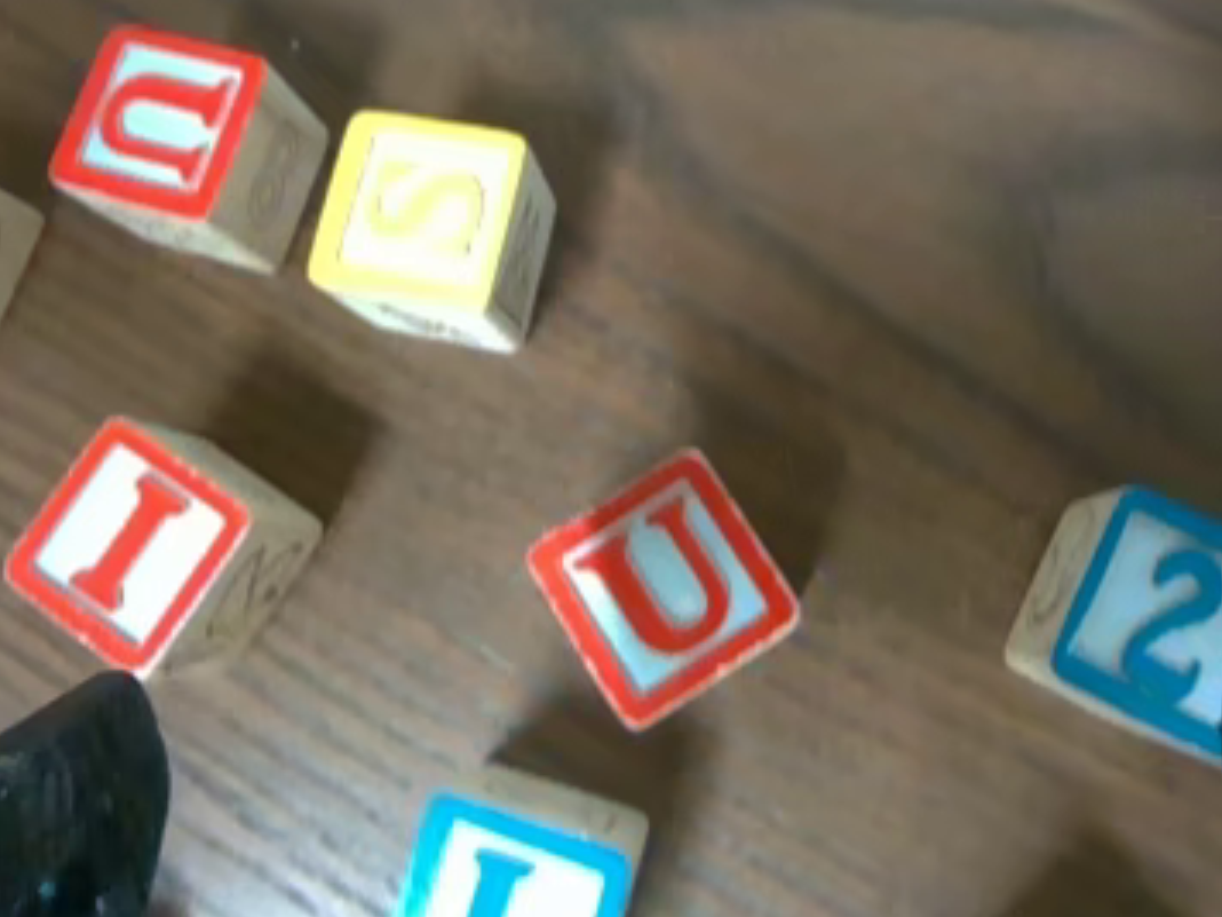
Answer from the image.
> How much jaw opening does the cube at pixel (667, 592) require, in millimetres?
roughly 30 millimetres
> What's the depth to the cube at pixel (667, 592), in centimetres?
I'd say 16.0 centimetres.
